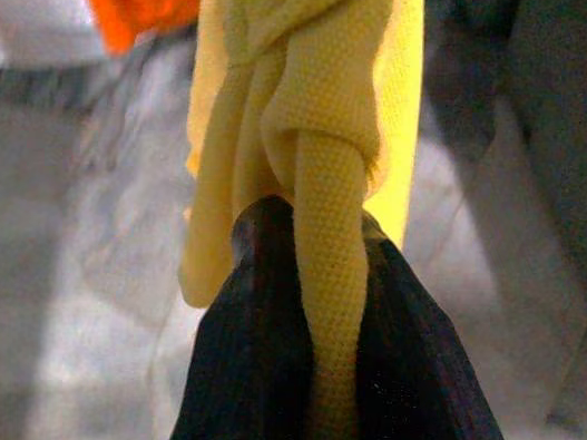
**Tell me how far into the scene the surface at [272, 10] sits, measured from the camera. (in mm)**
~74 mm

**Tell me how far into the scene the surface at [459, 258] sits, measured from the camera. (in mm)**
~748 mm

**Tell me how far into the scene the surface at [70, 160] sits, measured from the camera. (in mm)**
~879 mm

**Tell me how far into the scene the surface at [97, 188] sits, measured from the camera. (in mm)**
~847 mm

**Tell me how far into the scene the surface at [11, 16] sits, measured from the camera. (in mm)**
~612 mm

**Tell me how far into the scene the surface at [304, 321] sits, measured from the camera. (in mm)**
~59 mm

